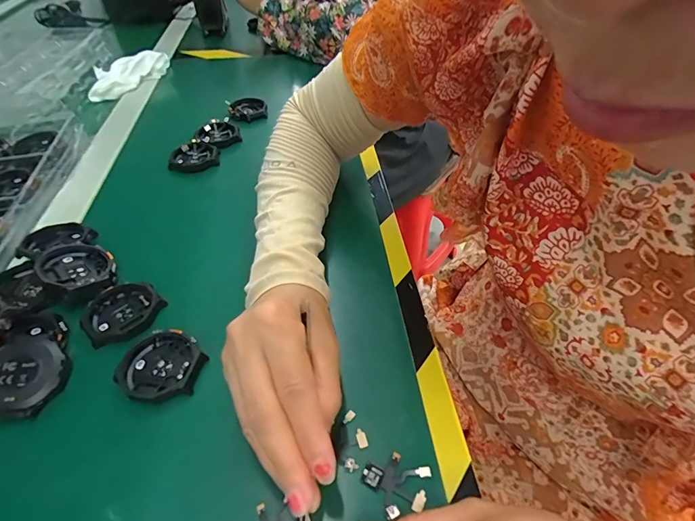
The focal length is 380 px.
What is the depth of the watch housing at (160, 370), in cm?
25.5
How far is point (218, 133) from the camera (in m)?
0.448
